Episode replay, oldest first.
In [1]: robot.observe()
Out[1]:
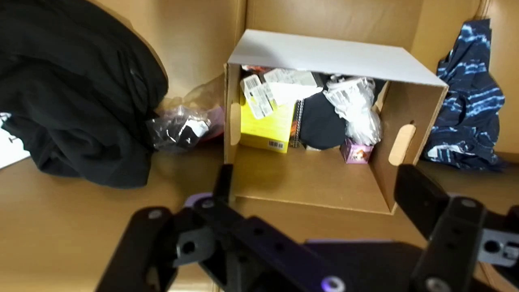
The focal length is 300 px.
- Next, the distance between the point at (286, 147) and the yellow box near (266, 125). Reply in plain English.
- The estimated distance from the yellow box near (266, 125) to the point at (286, 147) is 3.5 in.
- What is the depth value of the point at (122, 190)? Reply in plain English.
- From the lens, the point at (122, 190) is about 27.4 in away.
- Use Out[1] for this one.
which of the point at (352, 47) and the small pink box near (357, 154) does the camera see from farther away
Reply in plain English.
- Between the point at (352, 47) and the small pink box near (357, 154), the more distant from the lens is the small pink box near (357, 154).
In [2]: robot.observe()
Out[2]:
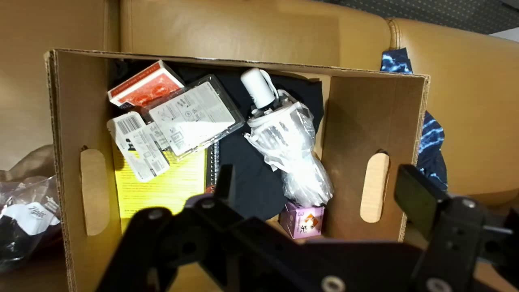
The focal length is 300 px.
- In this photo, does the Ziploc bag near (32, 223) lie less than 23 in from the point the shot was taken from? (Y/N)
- Y
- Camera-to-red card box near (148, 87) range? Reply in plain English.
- The depth of the red card box near (148, 87) is 17.3 in.
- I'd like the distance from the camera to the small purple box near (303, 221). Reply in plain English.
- The depth at the small purple box near (303, 221) is 21.7 in.
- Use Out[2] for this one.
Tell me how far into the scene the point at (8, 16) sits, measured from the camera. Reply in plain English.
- Looking through the camera, the point at (8, 16) is about 18.0 in away.
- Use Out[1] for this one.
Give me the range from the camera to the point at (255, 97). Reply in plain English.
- From where the picture was taken, the point at (255, 97) is about 28.1 in away.
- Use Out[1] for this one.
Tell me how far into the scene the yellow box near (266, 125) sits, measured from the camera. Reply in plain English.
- Measured from the camera, the yellow box near (266, 125) is 31.2 in away.
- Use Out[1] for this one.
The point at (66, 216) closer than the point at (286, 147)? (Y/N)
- Y
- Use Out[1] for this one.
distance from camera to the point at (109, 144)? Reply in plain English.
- From where the picture was taken, the point at (109, 144) is about 24.4 in away.
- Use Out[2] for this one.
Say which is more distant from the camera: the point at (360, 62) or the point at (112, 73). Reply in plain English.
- As for the point at (360, 62) and the point at (112, 73), the farther away is the point at (360, 62).
